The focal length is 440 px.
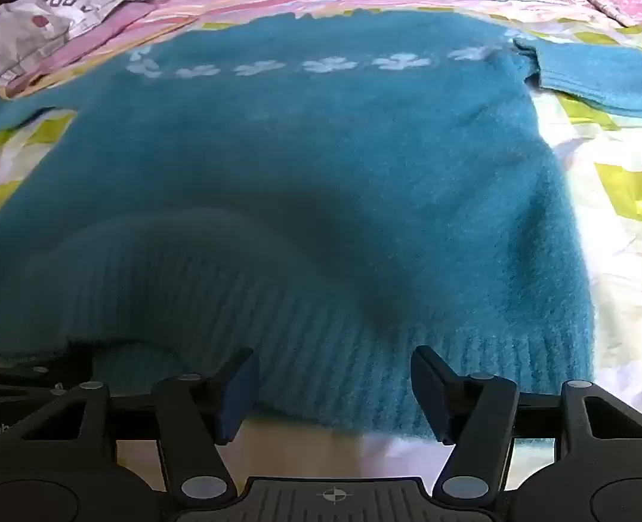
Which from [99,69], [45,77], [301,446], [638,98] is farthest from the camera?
[45,77]

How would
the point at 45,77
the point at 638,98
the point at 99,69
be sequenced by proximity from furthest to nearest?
1. the point at 45,77
2. the point at 99,69
3. the point at 638,98

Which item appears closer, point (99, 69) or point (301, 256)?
point (301, 256)

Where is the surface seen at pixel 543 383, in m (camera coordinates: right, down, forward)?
(0.093, 0.052, 0.166)

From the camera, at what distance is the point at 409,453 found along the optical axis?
0.166 meters

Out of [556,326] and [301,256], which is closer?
[556,326]

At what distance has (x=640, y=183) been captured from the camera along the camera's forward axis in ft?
0.860

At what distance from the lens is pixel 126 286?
202 mm

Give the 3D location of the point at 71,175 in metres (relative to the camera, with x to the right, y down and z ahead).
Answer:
(-0.202, -0.067, 0.314)

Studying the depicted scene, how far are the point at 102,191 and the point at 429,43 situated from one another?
0.341 meters

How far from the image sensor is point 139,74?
429 mm

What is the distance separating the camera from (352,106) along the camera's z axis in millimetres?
334

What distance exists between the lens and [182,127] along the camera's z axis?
0.343 meters

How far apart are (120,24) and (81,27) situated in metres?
0.097

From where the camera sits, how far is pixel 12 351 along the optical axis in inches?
8.12

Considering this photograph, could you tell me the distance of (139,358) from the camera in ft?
0.663

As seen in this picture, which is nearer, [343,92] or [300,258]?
[300,258]

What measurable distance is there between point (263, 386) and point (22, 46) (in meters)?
0.733

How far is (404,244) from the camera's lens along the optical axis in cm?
22.7

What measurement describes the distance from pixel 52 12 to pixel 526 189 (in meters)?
0.926

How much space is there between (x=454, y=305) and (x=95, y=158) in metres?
0.296

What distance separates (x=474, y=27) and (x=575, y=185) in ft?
0.884

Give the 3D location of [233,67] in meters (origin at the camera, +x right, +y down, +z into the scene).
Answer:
(-0.094, -0.204, 0.436)
